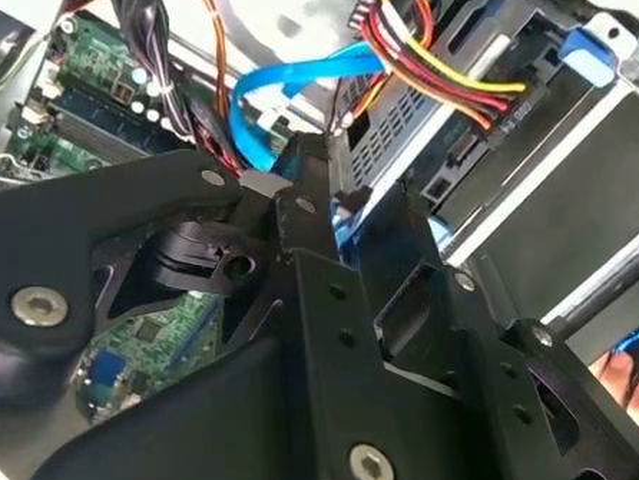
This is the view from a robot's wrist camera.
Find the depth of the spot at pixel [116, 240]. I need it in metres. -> roughly 0.084 meters
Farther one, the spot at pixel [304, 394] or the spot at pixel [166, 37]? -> the spot at pixel [166, 37]
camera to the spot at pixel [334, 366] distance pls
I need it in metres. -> roughly 0.075 meters
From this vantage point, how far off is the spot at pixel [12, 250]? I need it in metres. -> roughly 0.071 meters
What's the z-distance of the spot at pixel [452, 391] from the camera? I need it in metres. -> roughly 0.093 meters
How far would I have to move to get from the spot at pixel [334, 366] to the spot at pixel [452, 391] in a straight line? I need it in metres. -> roughly 0.028 meters
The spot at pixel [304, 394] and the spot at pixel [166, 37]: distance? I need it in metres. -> roughly 0.207 meters
